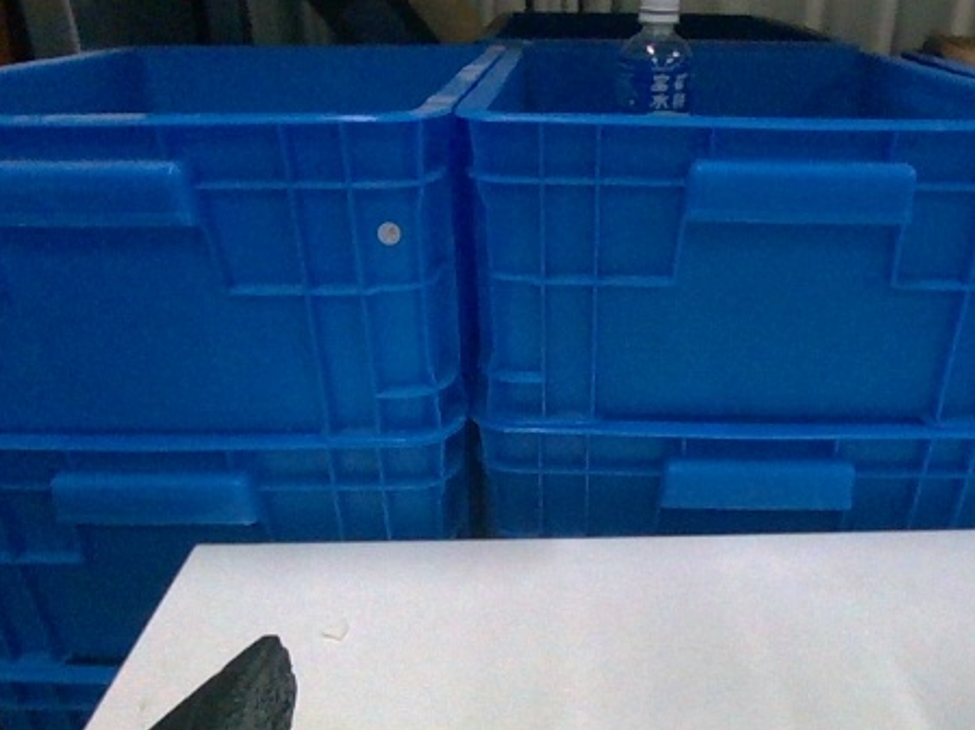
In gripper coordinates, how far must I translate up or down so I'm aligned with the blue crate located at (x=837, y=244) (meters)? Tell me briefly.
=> It's 0.051 m down.
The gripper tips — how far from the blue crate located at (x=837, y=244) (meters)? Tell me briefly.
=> 0.373 m in a straight line.
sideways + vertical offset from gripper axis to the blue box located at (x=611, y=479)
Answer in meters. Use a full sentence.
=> It's 0.010 m right and 0.183 m down in the gripper's frame.
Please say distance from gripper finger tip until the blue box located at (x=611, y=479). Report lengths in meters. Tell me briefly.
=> That's about 0.394 m.
